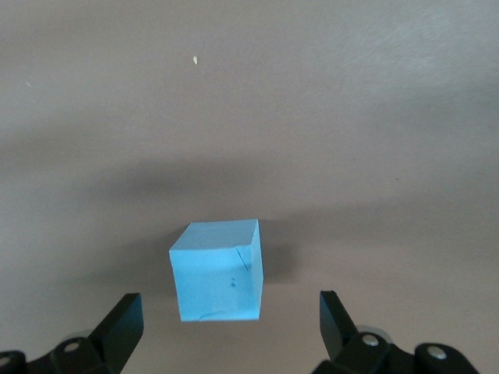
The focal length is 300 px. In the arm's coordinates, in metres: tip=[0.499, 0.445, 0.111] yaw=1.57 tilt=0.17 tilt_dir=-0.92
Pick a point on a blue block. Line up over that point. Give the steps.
Blue block: pixel (215, 257)
Going straight down, the gripper lands at: (240, 270)
Gap right in the picture ≈ -0.017 m
Gap up in the picture ≈ 0.008 m
Picture right, in the arm's axes = (cos(yaw), sin(yaw)) = (cos(1.57), sin(1.57)) = (0.001, 1.000)
Picture up, in the arm's axes = (-sin(yaw), cos(yaw)) = (-1.000, 0.001)
Move = gap right · picture right + gap up · picture up = -0.017 · (0.001, 1.000) + 0.008 · (-1.000, 0.001) = (-0.008, -0.017) m
Target = tip + move = (0.499, 0.445) + (-0.008, -0.017) = (0.491, 0.428) m
Length of the move = √((-0.008)² + (-0.017)²) = 0.019 m
Lined up before moving (within 0.02 m)? 0.019 < 0.02, so yes
